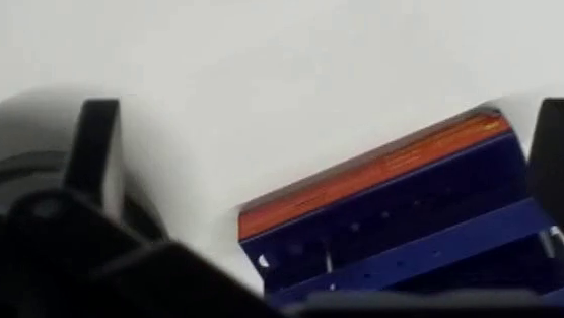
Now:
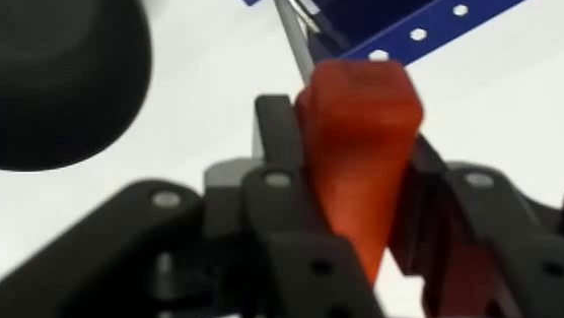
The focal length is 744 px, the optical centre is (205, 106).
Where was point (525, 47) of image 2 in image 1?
out of view
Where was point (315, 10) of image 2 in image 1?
out of view
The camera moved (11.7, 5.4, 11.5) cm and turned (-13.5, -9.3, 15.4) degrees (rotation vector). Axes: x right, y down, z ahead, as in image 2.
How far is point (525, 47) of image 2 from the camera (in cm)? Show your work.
Same point in image 1: out of view, so can't triangulate
Depth: about 44.4 cm
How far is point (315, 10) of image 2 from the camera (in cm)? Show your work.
Same point in image 1: out of view, so can't triangulate
Depth: about 39.4 cm
